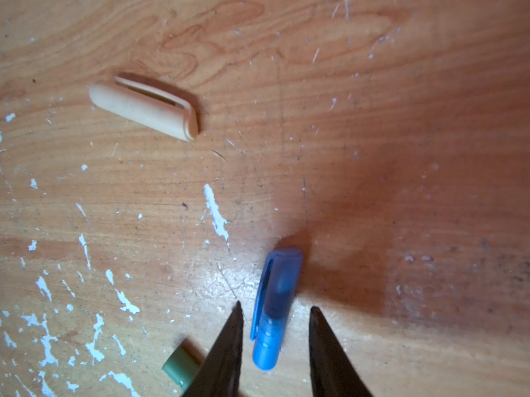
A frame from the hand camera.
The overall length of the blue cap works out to 5.7 cm.
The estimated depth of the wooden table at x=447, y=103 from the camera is 8.2 cm.
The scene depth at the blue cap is 9.8 cm.
